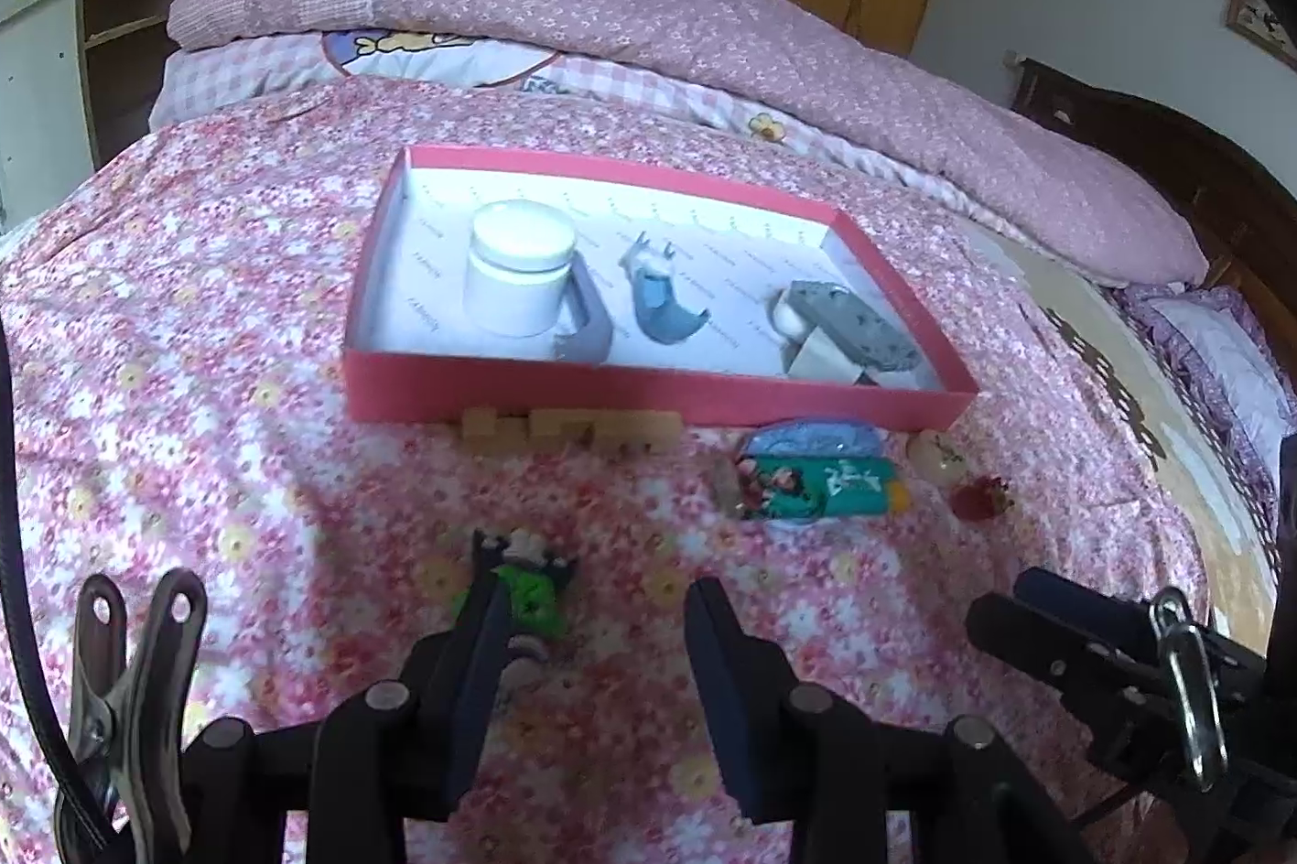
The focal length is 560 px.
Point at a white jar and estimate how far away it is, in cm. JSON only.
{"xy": [522, 243], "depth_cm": 19.1}
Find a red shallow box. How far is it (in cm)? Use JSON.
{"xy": [389, 384], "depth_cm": 16.9}
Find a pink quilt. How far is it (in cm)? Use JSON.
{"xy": [176, 306], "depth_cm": 20.0}
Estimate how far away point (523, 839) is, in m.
0.11
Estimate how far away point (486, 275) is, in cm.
19.9
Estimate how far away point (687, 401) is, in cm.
19.5
